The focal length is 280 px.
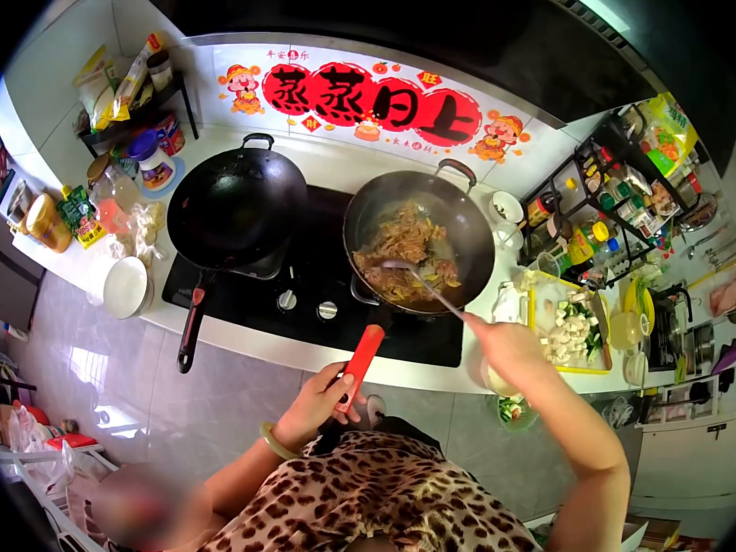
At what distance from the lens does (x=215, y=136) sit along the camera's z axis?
746mm

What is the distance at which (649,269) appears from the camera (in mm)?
828

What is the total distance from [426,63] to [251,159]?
446mm

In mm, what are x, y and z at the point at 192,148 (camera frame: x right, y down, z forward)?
(-606, -431, 758)

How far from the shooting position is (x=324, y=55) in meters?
0.490

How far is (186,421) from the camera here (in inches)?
44.48

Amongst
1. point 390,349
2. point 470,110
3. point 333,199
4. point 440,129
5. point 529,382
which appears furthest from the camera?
point 333,199

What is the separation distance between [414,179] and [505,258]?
39.3 centimetres

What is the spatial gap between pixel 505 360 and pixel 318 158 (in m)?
0.712

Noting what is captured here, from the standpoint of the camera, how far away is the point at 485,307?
70.1 cm

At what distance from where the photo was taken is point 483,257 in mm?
560

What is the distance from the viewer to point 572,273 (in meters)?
0.796

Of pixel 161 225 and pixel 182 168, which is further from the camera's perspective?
pixel 182 168

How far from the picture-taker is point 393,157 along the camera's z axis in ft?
2.496

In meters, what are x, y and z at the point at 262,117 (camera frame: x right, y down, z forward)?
(-0.310, -0.453, 0.682)

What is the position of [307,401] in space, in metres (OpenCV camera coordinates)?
(-0.083, 0.167, 0.346)

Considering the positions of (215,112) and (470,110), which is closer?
(470,110)

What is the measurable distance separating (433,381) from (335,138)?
2.263ft

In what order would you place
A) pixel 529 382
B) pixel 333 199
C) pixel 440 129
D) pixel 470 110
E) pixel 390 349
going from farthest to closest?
pixel 333 199 → pixel 390 349 → pixel 440 129 → pixel 470 110 → pixel 529 382

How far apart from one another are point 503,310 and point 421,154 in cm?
48.6

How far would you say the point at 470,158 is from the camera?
2.345ft

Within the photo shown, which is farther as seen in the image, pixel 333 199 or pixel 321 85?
pixel 333 199

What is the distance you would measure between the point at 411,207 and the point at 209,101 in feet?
2.196
